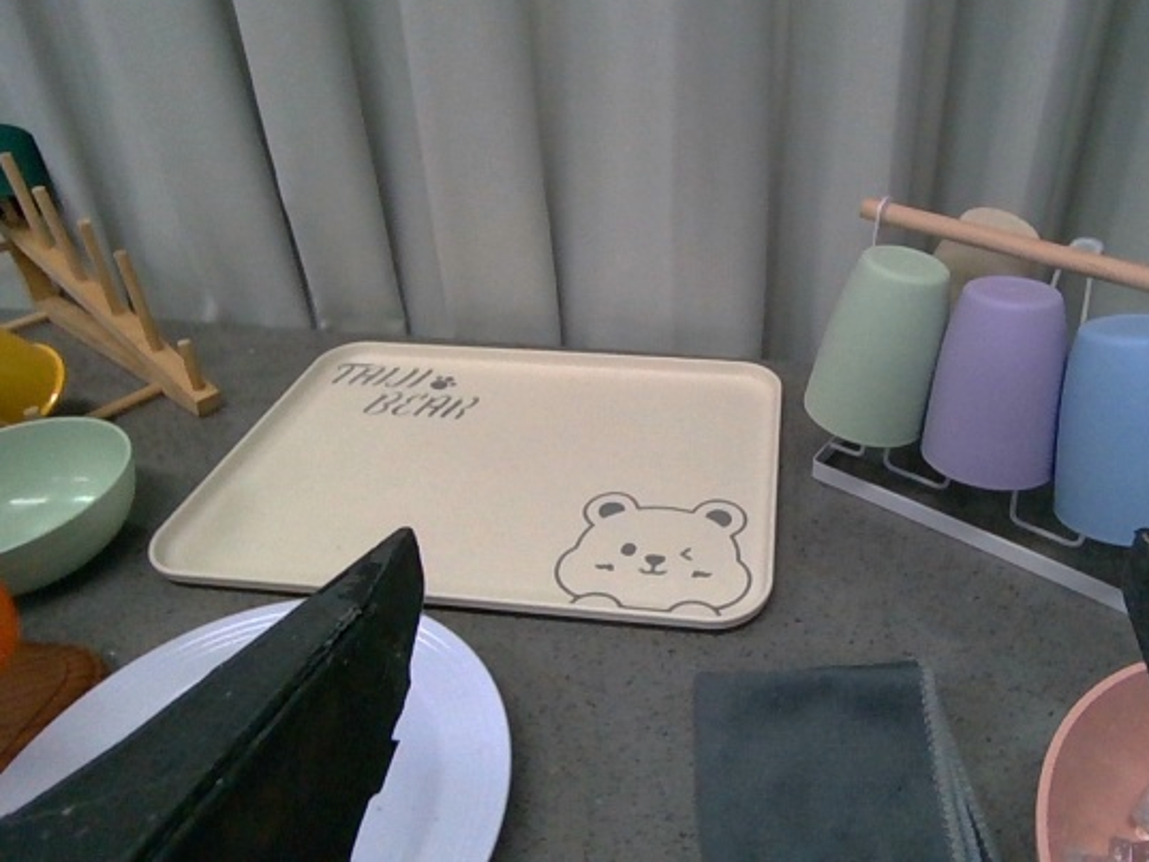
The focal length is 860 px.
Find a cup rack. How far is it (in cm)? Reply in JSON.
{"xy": [1006, 525], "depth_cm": 51.8}
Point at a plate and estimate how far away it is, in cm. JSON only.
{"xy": [439, 803], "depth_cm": 35.9}
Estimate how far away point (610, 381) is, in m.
0.687
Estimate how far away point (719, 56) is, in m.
0.599
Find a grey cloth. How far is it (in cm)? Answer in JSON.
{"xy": [824, 764], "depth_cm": 38.1}
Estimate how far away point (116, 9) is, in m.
0.617
